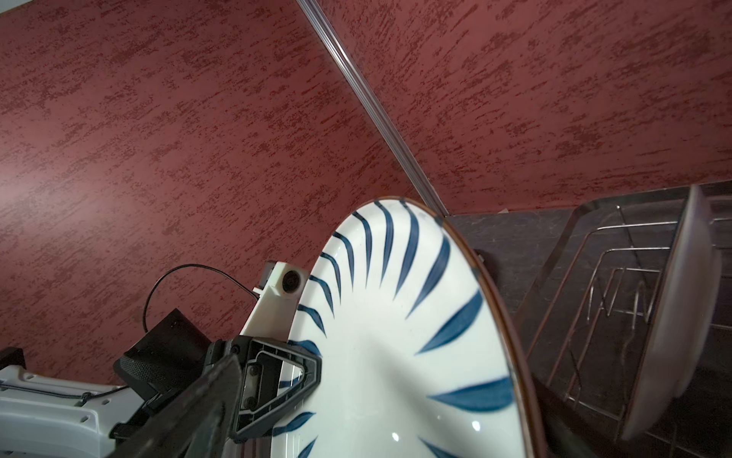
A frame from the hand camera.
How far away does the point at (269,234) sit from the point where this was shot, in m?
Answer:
0.678 m
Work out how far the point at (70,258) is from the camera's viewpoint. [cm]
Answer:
53.4 cm
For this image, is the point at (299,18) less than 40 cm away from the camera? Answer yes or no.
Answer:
no
